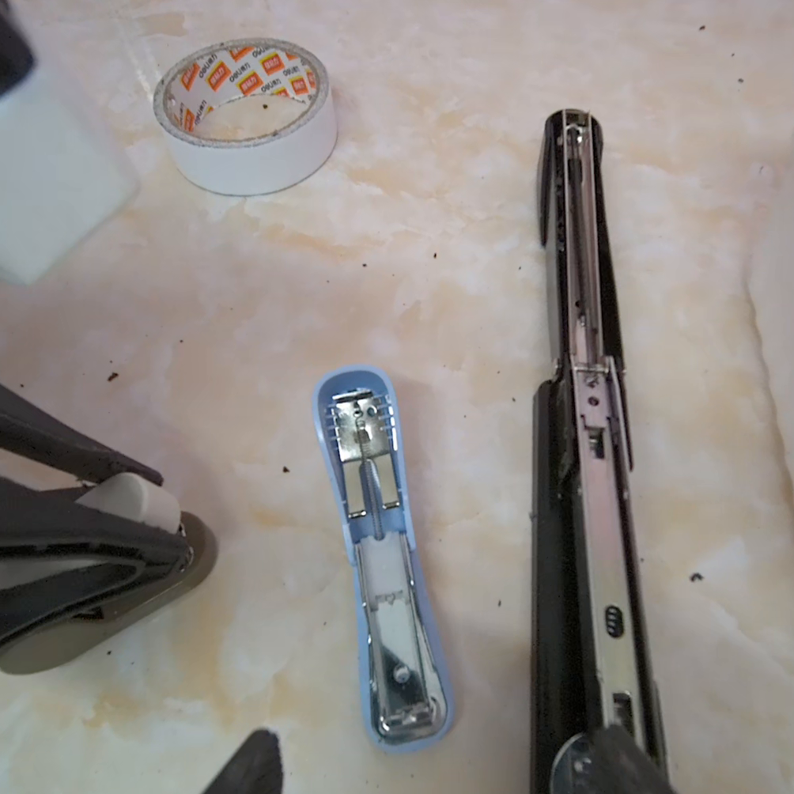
Query: With only leftward moves allowed in the camera's view, which of the tape roll or the blue stapler near (392, 569) should be moved to close the gap between them?
Result: the blue stapler
Query: If the box drawn around the tape roll is expanded until it covers the black stapler near (586, 486) too, which vertical edge of the box stays where it was, the left or right one?
Result: left
Query: Splitting the photo into two halves along a vertical line through the gripper, is the black stapler near (586, 486) found in the right or left part?
Result: right
Query: Suppose the black stapler near (586, 486) and the tape roll were aligned directly in front of the lens, one behind the other. Which would be hidden, the black stapler near (586, 486) or the tape roll?
Result: the tape roll
